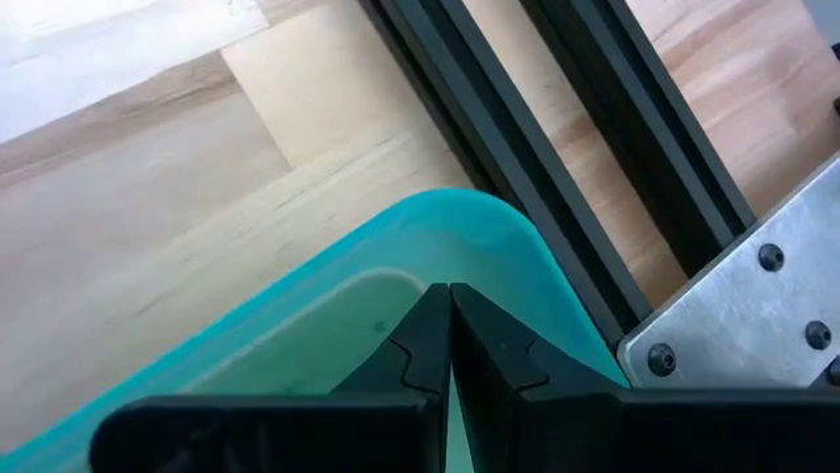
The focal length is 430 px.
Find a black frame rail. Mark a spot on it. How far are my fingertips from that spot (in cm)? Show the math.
Where the fingertips would meet: at (459, 307), depth ≈ 10.9 cm
Black frame rail: at (465, 87), depth ≈ 12.8 cm
Forward = object depth − fingertip depth = 12.8 − 10.9 = 1.9 cm
Right of the fingertips ≈ 0.4 cm
Down from the fingertips ≈ -6.3 cm
Total distance = √(forward² + right² + down²) = √(1.9² + 0.4² + (-6.3)²) = 6.6 cm
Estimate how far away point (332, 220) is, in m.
0.133
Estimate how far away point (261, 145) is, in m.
0.131
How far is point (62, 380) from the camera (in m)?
0.112
